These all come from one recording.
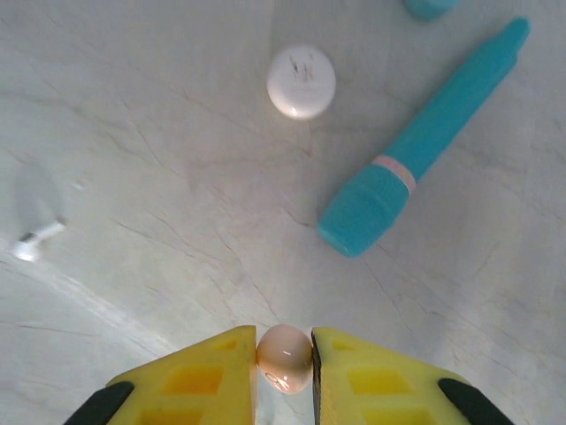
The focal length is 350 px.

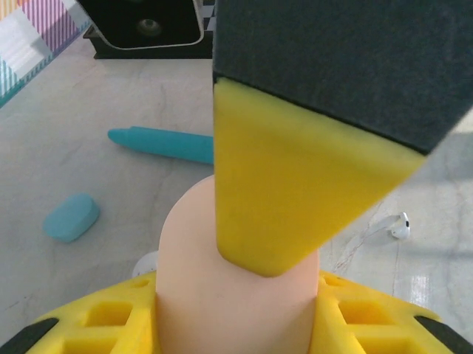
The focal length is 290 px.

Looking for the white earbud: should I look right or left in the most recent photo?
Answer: Right
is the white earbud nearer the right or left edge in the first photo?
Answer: Left
